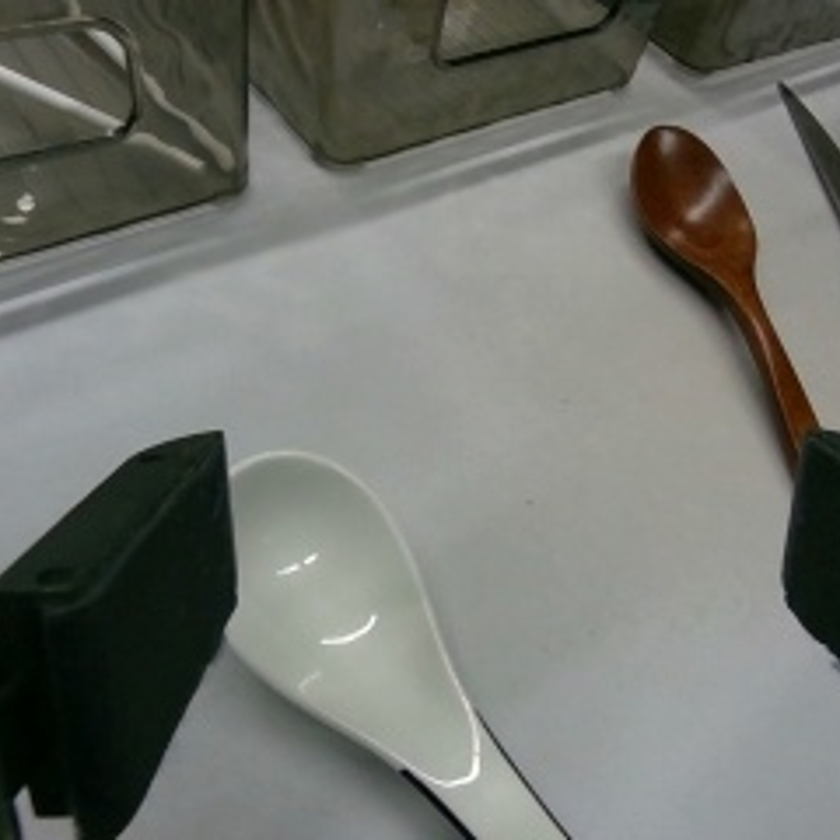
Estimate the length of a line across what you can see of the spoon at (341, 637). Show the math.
Real size ≈ 7.5 cm
Edges: (245, 462), (430, 799)
Size in pixels = sqrt((430 - 245)^2 + (799 - 462)^2) = 384 px
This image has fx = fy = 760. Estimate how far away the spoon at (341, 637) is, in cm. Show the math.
Depth = focal length * real size / size in pixels = 760 * 7.5 / 384 = 14.8 cm
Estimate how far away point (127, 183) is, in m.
0.204
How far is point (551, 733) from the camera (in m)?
0.160
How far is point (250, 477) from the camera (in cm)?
15.7
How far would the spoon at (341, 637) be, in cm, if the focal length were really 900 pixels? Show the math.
Depth = focal length * real size / size in pixels = 900 * 7.5 / 384 = 17.6 cm
